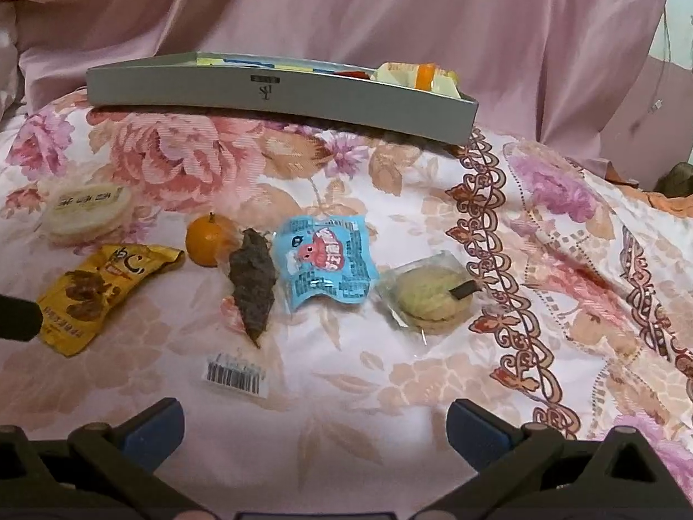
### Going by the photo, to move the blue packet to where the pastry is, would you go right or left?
Right.

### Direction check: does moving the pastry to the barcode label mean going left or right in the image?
Left.

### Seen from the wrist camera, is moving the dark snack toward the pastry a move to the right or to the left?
Right.

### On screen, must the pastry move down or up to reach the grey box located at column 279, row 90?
Up.

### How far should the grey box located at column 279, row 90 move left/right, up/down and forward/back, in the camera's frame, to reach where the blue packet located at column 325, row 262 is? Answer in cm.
3.3 cm to the right, 13.7 cm down, 3.4 cm back.

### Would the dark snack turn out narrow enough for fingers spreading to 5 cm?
Yes.

